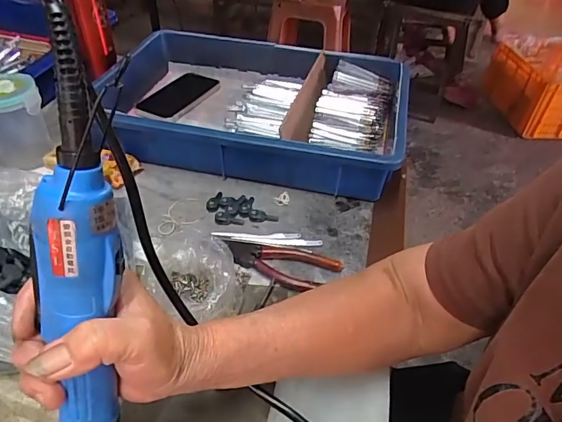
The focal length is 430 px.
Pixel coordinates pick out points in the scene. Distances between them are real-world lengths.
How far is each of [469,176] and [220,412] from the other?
137.1 cm

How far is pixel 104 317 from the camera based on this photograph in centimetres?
22.8

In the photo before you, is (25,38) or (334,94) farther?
(25,38)

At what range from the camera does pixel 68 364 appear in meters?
0.211

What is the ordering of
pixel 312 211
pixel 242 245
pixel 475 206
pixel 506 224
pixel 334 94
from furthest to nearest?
pixel 475 206
pixel 334 94
pixel 312 211
pixel 242 245
pixel 506 224

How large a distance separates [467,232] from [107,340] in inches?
9.44

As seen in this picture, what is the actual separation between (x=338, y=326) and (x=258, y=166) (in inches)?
10.86

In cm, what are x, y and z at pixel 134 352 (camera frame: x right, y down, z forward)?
(-7.6, 7.3, 22.5)

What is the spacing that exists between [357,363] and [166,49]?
61.8 centimetres

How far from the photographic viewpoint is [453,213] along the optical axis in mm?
1382

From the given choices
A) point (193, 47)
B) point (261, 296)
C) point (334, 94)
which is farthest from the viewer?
point (193, 47)

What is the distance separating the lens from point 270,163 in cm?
52.9

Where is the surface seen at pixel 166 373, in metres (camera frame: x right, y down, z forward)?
(-0.065, 0.092, 0.247)

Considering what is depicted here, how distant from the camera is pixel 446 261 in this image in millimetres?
302

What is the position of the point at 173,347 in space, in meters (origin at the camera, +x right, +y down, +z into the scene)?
(-0.062, 0.079, 0.252)

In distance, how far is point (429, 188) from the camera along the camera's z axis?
4.917 ft

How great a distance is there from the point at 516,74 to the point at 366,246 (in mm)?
1459

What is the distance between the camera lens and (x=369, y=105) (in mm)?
624

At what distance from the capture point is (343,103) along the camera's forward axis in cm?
63.1

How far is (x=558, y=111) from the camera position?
1.508m

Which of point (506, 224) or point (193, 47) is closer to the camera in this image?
point (506, 224)

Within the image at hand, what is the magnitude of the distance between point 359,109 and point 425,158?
40.86 inches

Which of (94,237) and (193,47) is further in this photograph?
(193,47)
